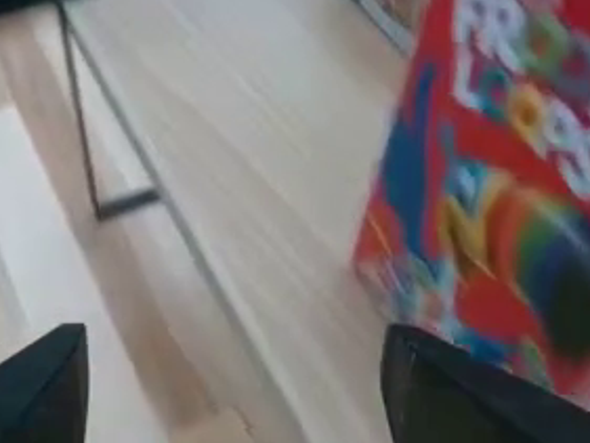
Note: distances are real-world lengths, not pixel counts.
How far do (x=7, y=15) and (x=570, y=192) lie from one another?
0.502 m

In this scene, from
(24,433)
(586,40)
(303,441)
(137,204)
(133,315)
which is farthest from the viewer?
(137,204)

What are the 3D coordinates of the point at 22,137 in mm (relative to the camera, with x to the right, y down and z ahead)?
(-185, -57, 438)

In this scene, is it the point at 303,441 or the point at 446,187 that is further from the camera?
the point at 303,441

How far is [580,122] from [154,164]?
149 mm

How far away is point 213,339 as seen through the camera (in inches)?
14.26

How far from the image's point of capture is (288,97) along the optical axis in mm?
267

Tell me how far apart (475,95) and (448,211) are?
29 millimetres

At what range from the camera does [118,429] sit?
1.058 feet

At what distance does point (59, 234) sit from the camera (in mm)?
392

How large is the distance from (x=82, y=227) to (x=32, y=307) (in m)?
0.061

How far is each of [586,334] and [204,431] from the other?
0.230 meters

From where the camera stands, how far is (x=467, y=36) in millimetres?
145

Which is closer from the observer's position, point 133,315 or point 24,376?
point 24,376

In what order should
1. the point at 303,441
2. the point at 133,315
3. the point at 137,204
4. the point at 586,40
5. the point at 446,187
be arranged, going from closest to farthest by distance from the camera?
the point at 586,40
the point at 446,187
the point at 303,441
the point at 133,315
the point at 137,204

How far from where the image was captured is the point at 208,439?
1.071ft

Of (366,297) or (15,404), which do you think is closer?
(15,404)

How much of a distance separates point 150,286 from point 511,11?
28.3cm

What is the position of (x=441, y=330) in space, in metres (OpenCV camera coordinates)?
(0.036, 0.028, 0.183)

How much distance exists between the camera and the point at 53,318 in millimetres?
356

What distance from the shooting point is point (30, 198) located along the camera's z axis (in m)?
0.407

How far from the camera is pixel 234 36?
28.8 centimetres

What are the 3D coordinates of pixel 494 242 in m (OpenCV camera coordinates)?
(0.041, 0.005, 0.154)
